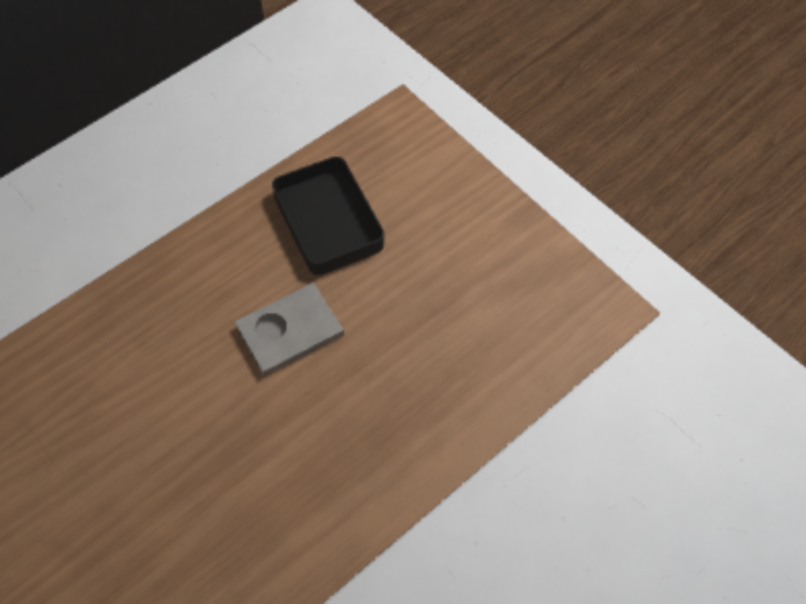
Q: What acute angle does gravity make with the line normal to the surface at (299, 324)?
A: Roughly 0°.
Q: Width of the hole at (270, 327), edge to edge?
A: Roughly 3 cm.
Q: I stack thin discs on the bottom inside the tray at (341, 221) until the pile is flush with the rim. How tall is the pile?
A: Roughly 2 cm.
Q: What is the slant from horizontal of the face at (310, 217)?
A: Roughly 0°.
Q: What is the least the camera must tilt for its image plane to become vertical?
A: Roughly 61°.
